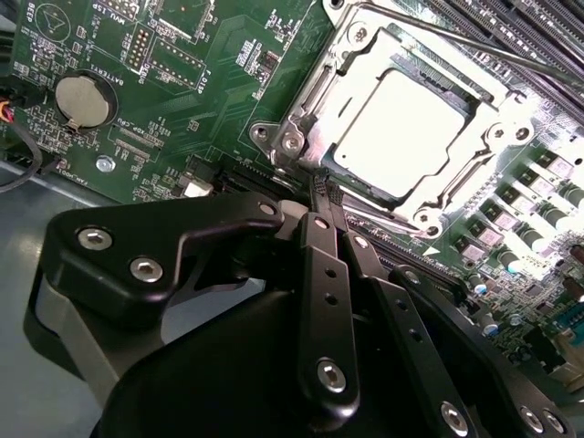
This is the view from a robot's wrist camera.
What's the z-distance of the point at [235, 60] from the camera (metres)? roughly 0.136 metres
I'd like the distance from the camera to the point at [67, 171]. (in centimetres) roughly 15.9 centimetres
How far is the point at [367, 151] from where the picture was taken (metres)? roughly 0.146 metres
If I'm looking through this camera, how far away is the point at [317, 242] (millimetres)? roughly 109 millimetres
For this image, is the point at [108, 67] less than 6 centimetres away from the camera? no
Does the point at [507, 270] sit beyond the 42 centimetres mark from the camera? no
